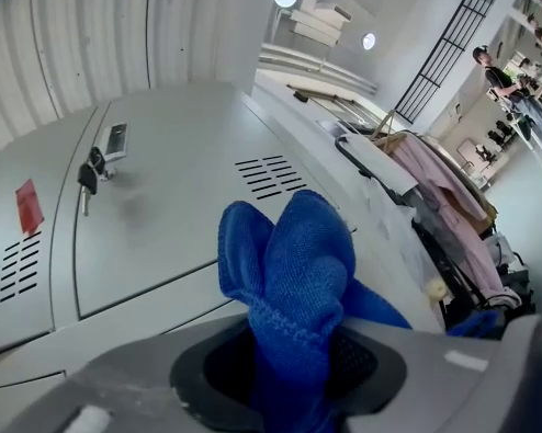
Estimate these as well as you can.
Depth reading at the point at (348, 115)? The point at (348, 115) is at a depth of 343.9 cm.
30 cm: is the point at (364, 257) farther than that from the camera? Nope.
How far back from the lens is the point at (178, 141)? The distance between the lens and the point at (178, 141) is 18.9 cm.
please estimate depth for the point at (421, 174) The camera sees the point at (421, 174) at a depth of 58.1 cm.
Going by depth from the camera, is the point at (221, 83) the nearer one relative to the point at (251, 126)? Nope.
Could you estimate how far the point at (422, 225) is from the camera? Measured from the camera, the point at (422, 225) is 53.9 cm away.
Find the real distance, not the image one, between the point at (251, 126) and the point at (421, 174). As the crow flies, the point at (251, 126) to the point at (421, 174) is 78.5 cm.
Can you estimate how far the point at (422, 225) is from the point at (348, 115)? The point at (348, 115) and the point at (422, 225) sit about 400.0 cm from each other.
